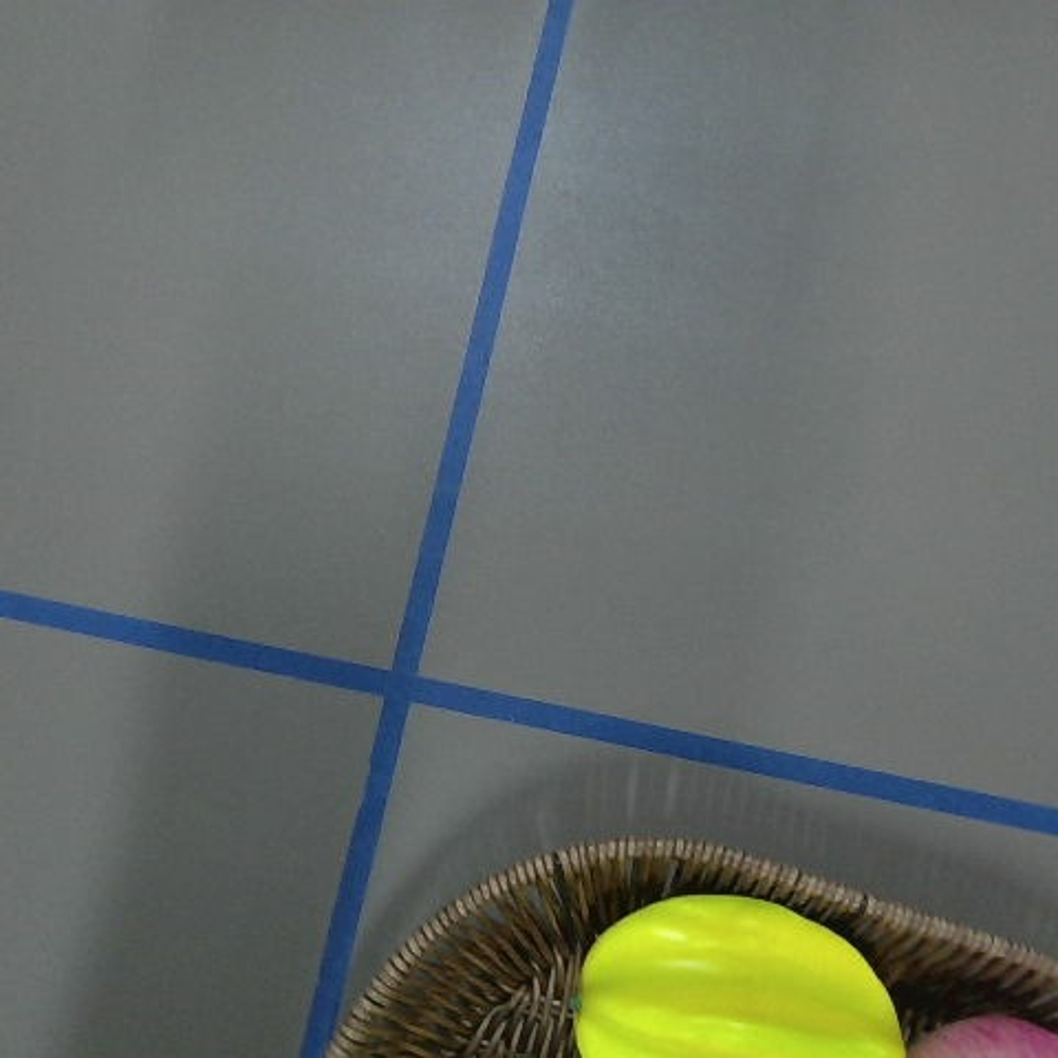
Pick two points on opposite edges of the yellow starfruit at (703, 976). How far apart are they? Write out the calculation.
Physical size ≈ 9.3 cm
Opposite edges: (583, 976), (876, 976)
Apparent size = 876 - 583 = 293 px
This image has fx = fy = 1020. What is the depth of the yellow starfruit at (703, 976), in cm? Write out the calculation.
Depth = focal length * physical size / apparent size = 1020 * 9.3 / 293 = 32.4 cm
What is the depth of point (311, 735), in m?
0.38
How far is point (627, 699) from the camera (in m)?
0.39
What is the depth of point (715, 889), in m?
0.33
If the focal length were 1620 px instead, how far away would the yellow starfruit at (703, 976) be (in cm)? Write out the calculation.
Depth = focal length * physical size / apparent size = 1620 * 9.3 / 293 = 51.4 cm
